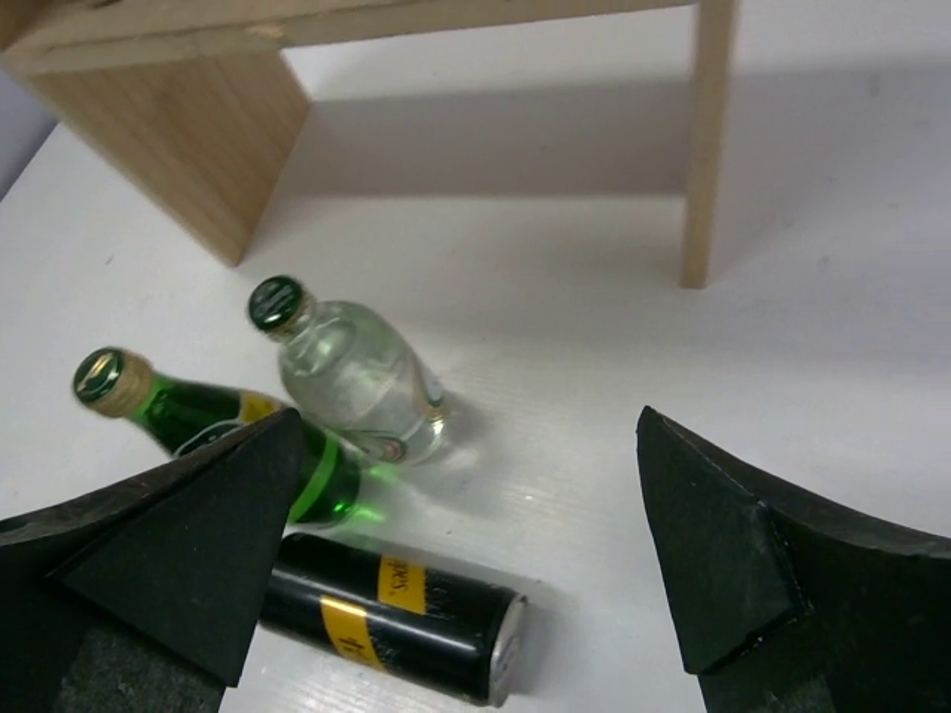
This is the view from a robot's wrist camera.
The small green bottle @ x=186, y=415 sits seven inches from the gripper's fingertips.
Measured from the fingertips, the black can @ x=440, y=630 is seven inches away.
